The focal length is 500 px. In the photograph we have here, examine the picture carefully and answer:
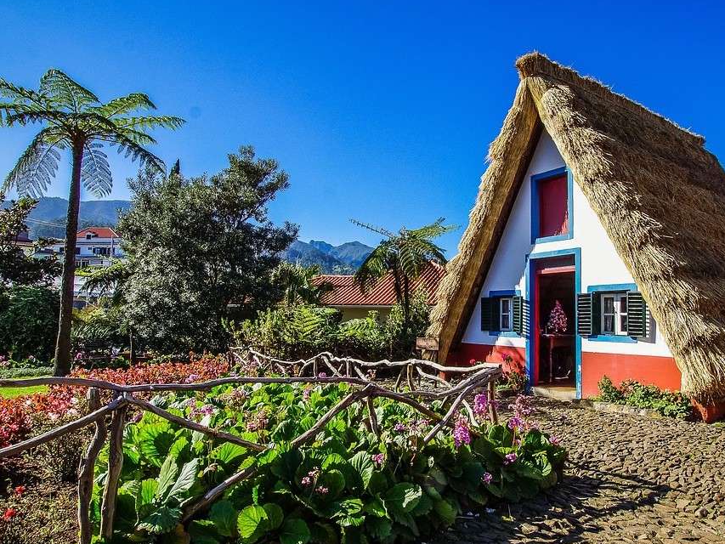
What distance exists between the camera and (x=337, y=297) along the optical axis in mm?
32094

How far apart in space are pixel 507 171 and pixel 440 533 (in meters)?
8.79

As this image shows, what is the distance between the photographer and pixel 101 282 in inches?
863

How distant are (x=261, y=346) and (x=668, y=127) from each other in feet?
40.2

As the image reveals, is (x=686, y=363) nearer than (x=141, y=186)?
Yes

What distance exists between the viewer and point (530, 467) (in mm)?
4407

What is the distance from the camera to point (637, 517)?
3.90 m

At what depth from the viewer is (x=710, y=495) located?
4.29 meters

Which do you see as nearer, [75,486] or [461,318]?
[75,486]

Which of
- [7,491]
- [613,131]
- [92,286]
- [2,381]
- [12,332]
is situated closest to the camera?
[2,381]

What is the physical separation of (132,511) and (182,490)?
1.03 feet

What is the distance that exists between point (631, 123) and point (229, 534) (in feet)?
39.1

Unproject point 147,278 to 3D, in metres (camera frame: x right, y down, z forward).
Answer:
(-6.30, 0.21, 15.54)

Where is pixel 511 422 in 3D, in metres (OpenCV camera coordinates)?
(1.45, 1.46, 4.72)

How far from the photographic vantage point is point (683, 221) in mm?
9003

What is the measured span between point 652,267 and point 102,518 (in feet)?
25.7

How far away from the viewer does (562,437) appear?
6512 millimetres

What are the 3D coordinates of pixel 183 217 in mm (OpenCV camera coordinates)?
(-5230, -1598, 15455)

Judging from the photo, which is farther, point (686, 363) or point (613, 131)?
point (613, 131)

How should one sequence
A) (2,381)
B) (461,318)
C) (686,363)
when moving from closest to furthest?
(2,381), (686,363), (461,318)

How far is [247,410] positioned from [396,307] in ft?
32.4

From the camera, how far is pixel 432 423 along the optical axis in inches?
184

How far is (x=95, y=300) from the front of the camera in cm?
2714
